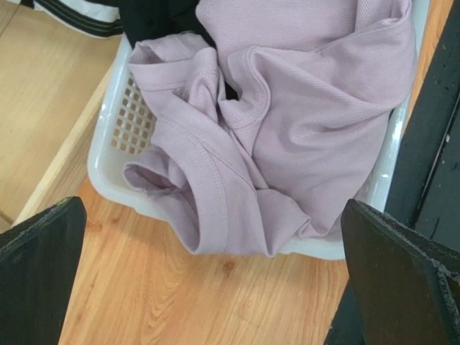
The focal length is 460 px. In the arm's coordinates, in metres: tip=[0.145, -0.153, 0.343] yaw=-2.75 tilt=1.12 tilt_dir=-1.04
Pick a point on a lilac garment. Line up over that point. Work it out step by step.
Lilac garment: at (251, 169)
Spot straight below the gripper: (288, 241)
Gap right in the image ~ -0.027 m
Gap up in the image ~ 0.057 m
Image right, in the arm's axes = (cos(yaw), sin(yaw)) = (cos(-2.75), sin(-2.75)) = (-0.924, -0.382)
Image up, in the arm's axes = (-sin(yaw), cos(yaw)) = (0.382, -0.924)
Move = gap right * image right + gap up * image up = -0.027 * (-0.924, -0.382) + 0.057 * (0.382, -0.924) = (0.047, -0.042) m
New position = tip + move = (0.145, -0.153) + (0.047, -0.042) = (0.192, -0.195) m
Distance to move = sqrt(0.047**2 + (-0.042)**2) = 0.063 m
Lined up before the move (within 0.02 m)? 0.063 >= 0.02, so no
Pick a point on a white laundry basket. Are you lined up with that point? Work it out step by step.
White laundry basket: at (125, 125)
Spot straight below the gripper: (288, 241)
Gap right in the image ~ -0.160 m
Gap up in the image ~ 0.113 m
Image right, in the arm's axes = (cos(yaw), sin(yaw)) = (cos(-2.75), sin(-2.75)) = (-0.924, -0.382)
Image up, in the arm's axes = (-sin(yaw), cos(yaw)) = (0.382, -0.924)
Move = gap right * image right + gap up * image up = -0.160 * (-0.924, -0.382) + 0.113 * (0.382, -0.924) = (0.191, -0.043) m
New position = tip + move = (0.145, -0.153) + (0.191, -0.043) = (0.336, -0.196) m
Distance to move = sqrt(0.191**2 + (-0.043)**2) = 0.196 m
Lined up (within 0.02 m)? 0.196 >= 0.02, so no
